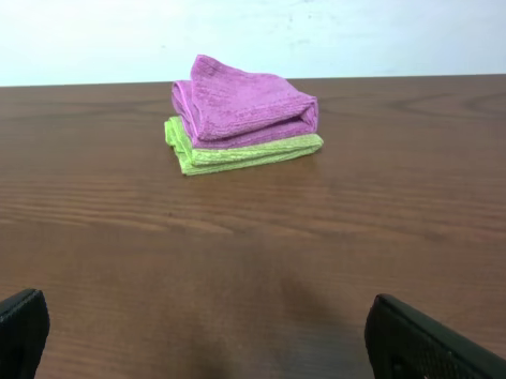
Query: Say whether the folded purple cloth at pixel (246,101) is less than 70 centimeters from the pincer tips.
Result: Yes
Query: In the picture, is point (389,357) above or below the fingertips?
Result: Below
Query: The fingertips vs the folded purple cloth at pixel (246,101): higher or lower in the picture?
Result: Lower
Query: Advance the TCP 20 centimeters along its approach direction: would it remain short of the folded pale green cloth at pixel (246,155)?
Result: Yes
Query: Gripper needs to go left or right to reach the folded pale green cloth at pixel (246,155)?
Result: Right
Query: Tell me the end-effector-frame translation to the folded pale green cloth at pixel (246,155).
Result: 4.5 centimeters right, 6.4 centimeters down, 28.3 centimeters forward
